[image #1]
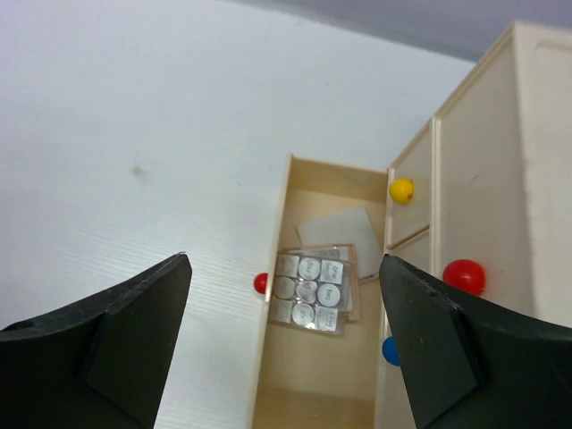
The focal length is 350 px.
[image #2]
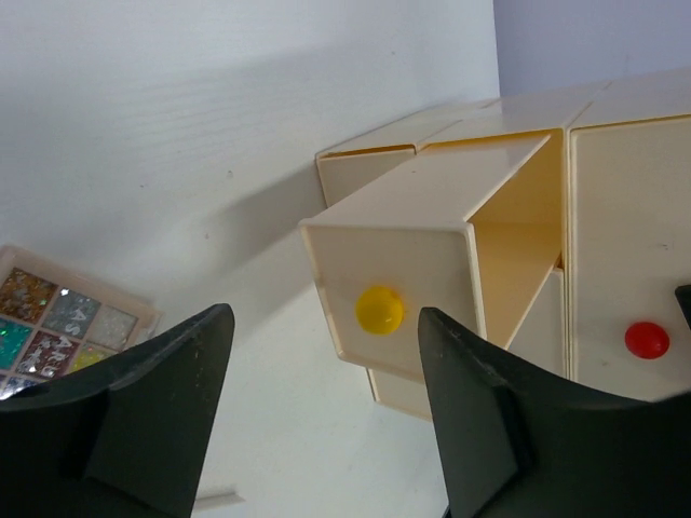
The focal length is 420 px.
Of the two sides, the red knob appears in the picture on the right.
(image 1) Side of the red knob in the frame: right.
